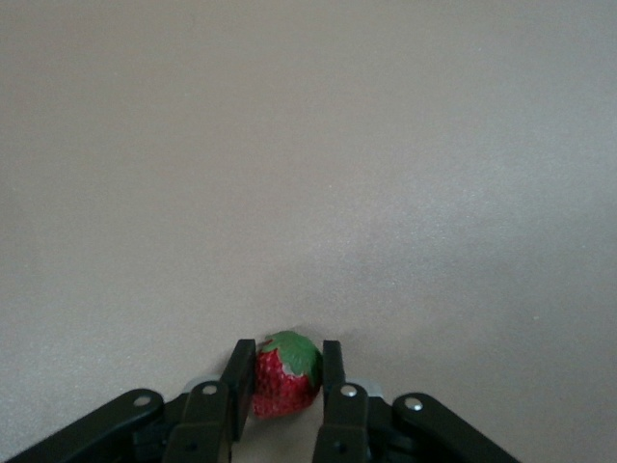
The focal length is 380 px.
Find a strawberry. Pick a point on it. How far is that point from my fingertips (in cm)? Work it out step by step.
Where the fingertips would meet: pixel (288, 377), depth ≈ 16.4 cm
Strawberry: pixel (287, 364), depth ≈ 14.2 cm
Forward = object depth - fingertip depth = 14.2 - 16.4 = -2.2 cm
Right of the fingertips ≈ 0.1 cm
Down from the fingertips ≈ -1.3 cm
Distance = √(forward² + right² + down²) = √((-2.2)² + 0.1² + (-1.3)²) = 2.6 cm
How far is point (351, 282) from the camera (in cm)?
18.2
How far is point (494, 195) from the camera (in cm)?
20.3
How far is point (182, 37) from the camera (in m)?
0.208
